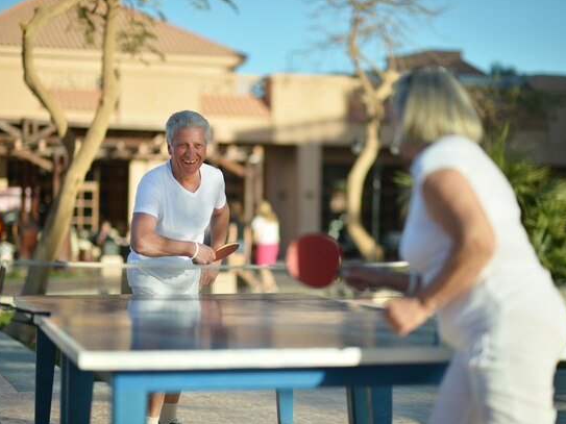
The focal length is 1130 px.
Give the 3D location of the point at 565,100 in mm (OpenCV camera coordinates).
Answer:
(9589, -3786, 38377)

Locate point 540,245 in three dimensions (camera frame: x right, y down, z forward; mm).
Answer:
(2748, 356, 12073)

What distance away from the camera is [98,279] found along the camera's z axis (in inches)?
926

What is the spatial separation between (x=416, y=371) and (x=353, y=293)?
17099mm

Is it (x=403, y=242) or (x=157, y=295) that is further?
(x=157, y=295)

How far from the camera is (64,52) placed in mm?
35944

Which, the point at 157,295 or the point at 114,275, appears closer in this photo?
the point at 157,295

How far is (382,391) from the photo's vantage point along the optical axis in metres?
4.35

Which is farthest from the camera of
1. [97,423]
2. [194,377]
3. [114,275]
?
[114,275]

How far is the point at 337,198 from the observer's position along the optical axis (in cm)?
3825

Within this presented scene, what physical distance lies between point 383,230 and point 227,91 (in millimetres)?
7769

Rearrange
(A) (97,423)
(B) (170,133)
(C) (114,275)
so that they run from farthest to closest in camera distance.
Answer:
(C) (114,275) > (A) (97,423) > (B) (170,133)

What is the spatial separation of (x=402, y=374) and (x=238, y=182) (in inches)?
1358

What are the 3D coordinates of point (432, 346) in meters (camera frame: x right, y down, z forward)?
(0.43, 0.39, 3.30)

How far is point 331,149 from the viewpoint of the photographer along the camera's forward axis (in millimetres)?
37680

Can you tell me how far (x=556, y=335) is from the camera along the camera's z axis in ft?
9.97

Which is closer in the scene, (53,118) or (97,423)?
(97,423)

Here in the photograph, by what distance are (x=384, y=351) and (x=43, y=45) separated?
34246 millimetres

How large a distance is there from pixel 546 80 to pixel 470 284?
37705mm

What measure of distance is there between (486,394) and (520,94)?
34.6m

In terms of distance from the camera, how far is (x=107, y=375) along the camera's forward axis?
3.13 m

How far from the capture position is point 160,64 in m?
37.3

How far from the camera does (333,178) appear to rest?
125ft
